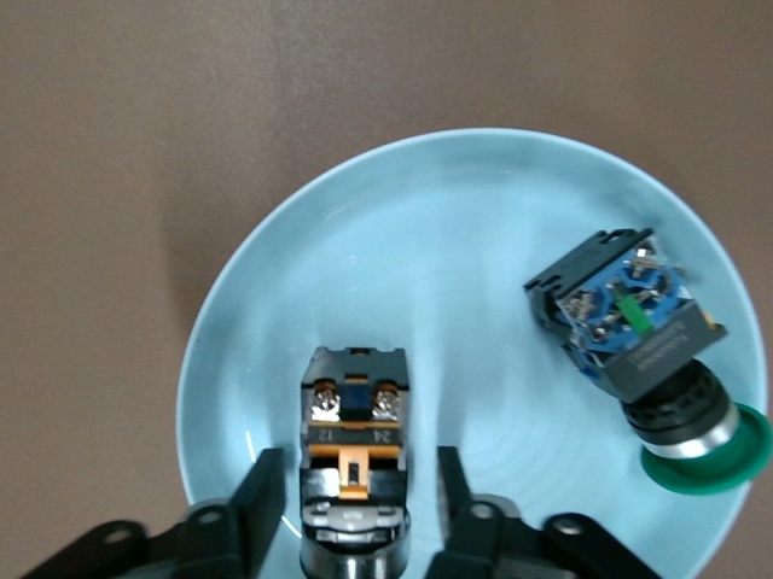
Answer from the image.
Question: Tool frame: the light blue plate at x=459, y=229's up/down offset from the tool axis?
Answer: You need 8.4 cm up.

Question: Based on the wrist camera image, which vertical direction must the end effector shift to point directly at the spot at x=354, y=452?
Answer: In the picture, up.

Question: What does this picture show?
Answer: Two electrical switch components, one with a green mushroom-shaped button, sit on a light blue plate with black gripper fingers reaching in from the bottom.

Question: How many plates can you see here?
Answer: Just one plate.

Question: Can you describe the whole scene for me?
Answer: A round, glossy light blue plate rests on a plain brown surface. On its right side is a black and blue switch block with a green button head, and near the bottom is another switch block with orange parts and two screw terminals. The black fingers of a gripper are on either side of the lower one.

